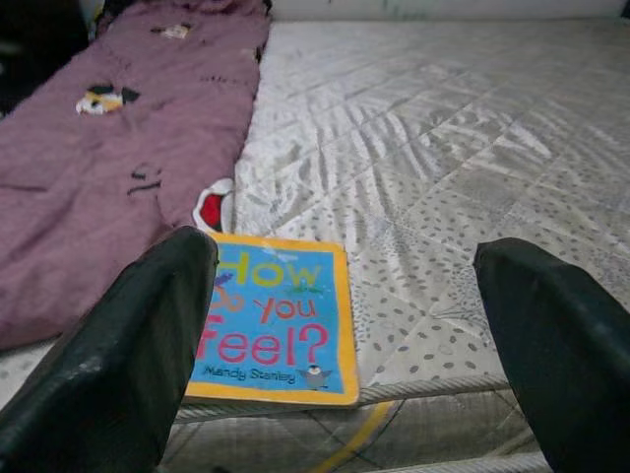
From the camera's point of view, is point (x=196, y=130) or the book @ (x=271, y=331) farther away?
point (x=196, y=130)
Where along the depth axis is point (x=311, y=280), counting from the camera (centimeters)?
37.7 centimetres
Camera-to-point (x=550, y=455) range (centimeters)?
7.3 centimetres
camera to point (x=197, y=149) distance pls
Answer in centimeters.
53.7 centimetres
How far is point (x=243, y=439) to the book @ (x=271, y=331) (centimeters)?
8.0 centimetres
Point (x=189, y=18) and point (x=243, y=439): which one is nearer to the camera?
point (x=243, y=439)
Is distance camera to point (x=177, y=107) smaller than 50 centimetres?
nope
